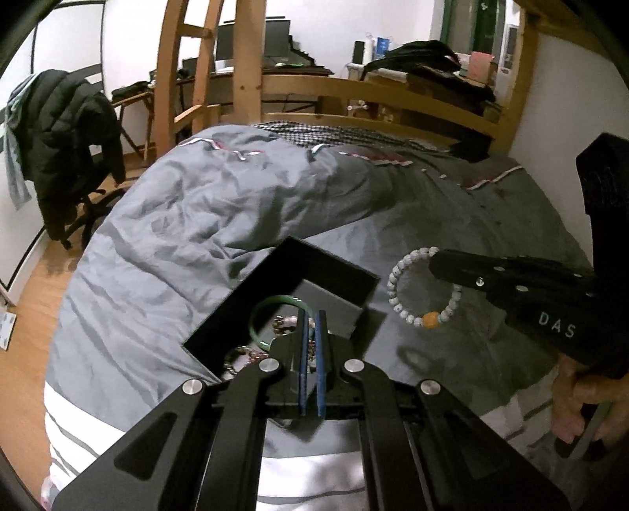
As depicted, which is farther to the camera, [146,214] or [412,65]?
[412,65]

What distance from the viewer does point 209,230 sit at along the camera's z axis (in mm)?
316

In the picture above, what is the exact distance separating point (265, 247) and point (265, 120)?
2.028 ft

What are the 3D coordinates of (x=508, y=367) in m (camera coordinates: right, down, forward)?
(0.276, 0.149, 0.232)

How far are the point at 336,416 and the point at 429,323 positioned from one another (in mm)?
122

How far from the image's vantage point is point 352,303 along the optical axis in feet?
0.970

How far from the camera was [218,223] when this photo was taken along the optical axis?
32.1 centimetres

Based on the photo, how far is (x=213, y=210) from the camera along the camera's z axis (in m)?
0.321

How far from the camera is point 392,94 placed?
65.8 cm

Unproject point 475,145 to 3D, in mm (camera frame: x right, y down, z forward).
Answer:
(543, -386, 606)

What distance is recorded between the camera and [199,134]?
41.3 cm

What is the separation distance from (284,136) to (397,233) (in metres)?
0.536

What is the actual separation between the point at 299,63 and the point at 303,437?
2024mm

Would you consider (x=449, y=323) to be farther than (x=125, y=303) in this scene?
Yes

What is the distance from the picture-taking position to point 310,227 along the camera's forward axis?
337 millimetres

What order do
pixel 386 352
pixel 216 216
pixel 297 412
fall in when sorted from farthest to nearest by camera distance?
pixel 216 216 → pixel 386 352 → pixel 297 412

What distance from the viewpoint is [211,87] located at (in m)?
1.288

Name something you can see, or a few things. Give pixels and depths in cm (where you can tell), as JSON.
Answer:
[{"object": "green bangle", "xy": [271, 305]}, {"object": "grey duvet", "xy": [220, 220], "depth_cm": 32.1}, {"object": "white bead bracelet", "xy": [397, 283]}]
